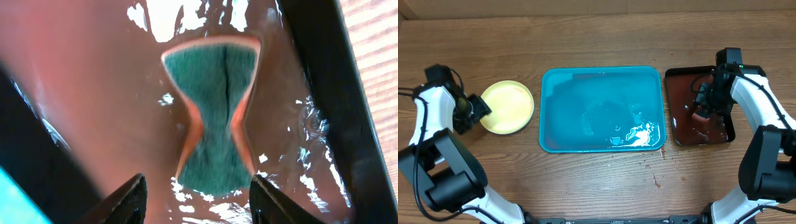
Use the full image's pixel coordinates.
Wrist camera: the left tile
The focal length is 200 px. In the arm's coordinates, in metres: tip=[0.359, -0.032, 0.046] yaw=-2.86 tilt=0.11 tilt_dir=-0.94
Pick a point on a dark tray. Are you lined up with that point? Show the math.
Dark tray: at (94, 82)
Where the gripper would land: (200, 138)
Error right in the picture ≈ -0.071 m
Error up in the picture ≈ 0.038 m
Picture right, in the arm's axes = (cos(yaw), sin(yaw)) = (cos(-2.86), sin(-2.86)) = (-0.961, -0.278)
Picture up, in the arm's axes = (-sin(yaw), cos(yaw)) = (0.278, -0.961)
Move = error right × picture right + error up × picture up = -0.071 × (-0.961, -0.278) + 0.038 × (0.278, -0.961) = (0.079, -0.017) m
New position = tip + move = (0.359, -0.032) + (0.079, -0.017) = (0.438, -0.049) m
Length of the move = √(0.079² + (-0.017)²) = 0.081 m
Lined up (within 0.02 m)? 0.081 ≥ 0.02, so no
